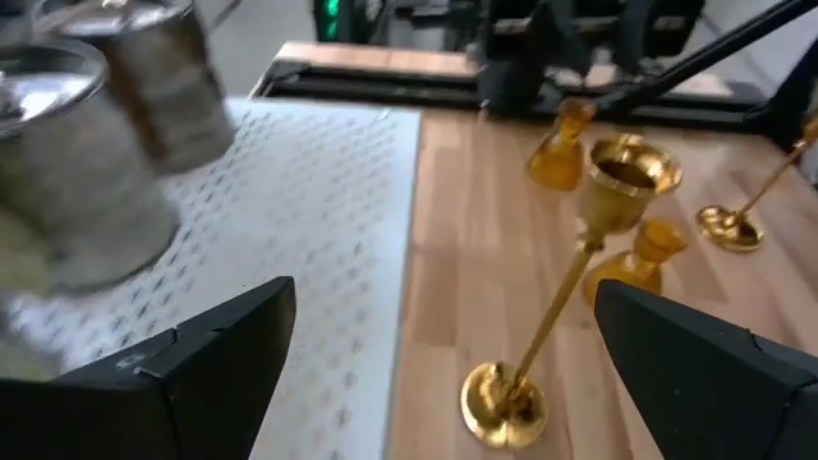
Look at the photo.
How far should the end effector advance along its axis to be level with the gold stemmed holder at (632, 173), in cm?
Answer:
About 5.2 cm.
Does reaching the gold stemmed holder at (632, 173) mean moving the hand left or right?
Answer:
Right, judging by the image.
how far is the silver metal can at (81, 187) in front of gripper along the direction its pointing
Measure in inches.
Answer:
Approximately 2.9 in.
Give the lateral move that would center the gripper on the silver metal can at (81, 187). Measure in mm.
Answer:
About 151 mm left.
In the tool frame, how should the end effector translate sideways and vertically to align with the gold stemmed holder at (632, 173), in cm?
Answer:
The gripper should go 7.0 cm right and 2.5 cm up.
